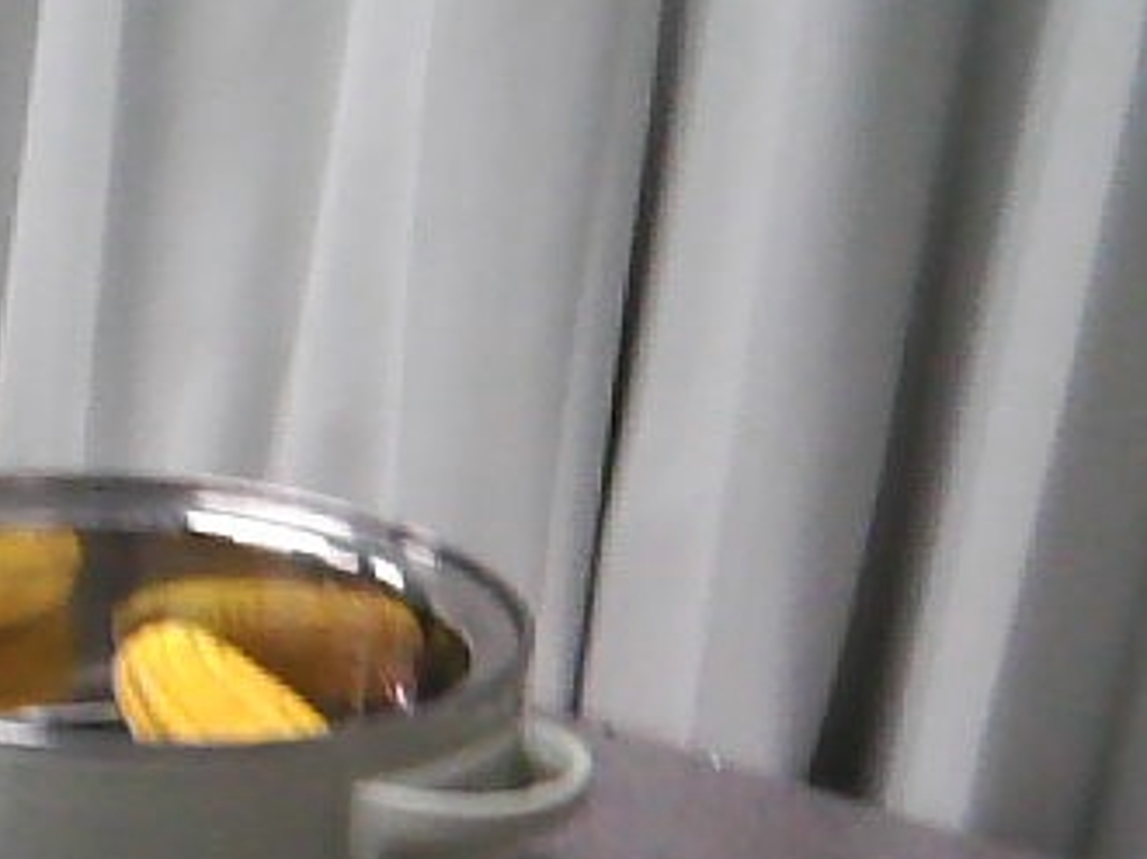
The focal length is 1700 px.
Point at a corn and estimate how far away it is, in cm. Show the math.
Location: (189, 690)
Endpoints: (116, 681), (283, 681)
Size in pixels = 283 − 116 = 167 px
Real size ≈ 5.4 cm
Depth = focal length × real size / size in pixels = 1700 × 5.4 / 167 = 55.0 cm
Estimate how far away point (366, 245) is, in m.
0.806
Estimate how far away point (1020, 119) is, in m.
0.683
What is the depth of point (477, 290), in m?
0.769
